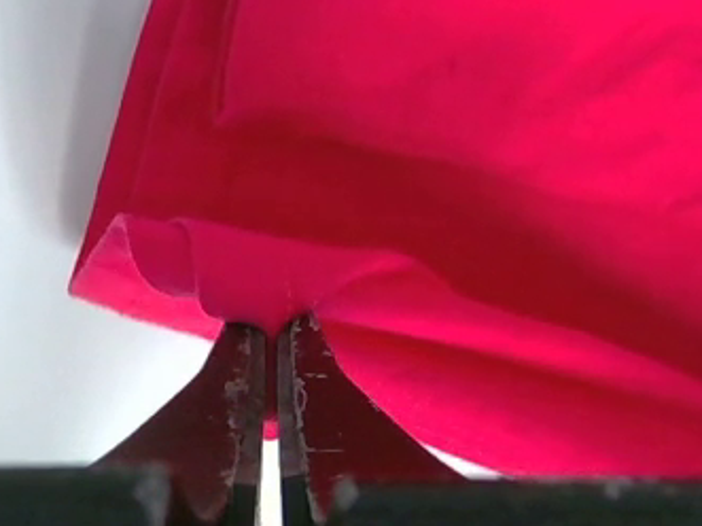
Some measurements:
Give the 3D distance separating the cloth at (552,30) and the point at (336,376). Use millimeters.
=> 96 millimeters
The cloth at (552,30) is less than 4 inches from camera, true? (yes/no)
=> no
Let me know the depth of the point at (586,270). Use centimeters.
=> 17.6 centimeters
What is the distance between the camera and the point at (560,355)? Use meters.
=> 0.175 meters
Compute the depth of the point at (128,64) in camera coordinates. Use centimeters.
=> 17.4 centimeters
